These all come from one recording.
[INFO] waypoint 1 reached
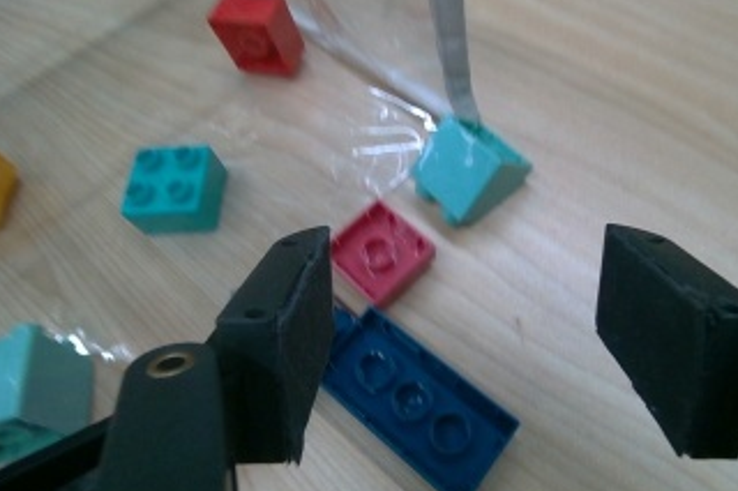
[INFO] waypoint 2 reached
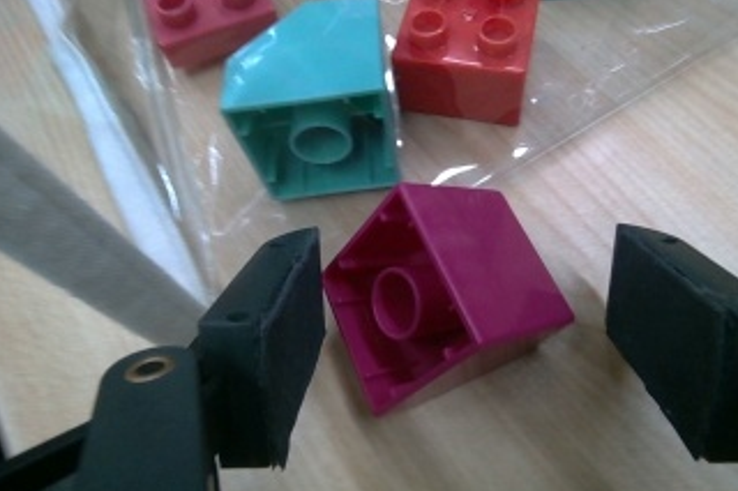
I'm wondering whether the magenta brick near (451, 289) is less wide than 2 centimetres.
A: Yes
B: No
B
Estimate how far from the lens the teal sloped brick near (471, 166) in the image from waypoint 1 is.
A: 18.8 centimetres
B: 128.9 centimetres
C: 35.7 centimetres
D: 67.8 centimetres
A
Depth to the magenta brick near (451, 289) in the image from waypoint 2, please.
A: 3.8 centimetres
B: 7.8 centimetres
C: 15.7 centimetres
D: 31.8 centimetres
B
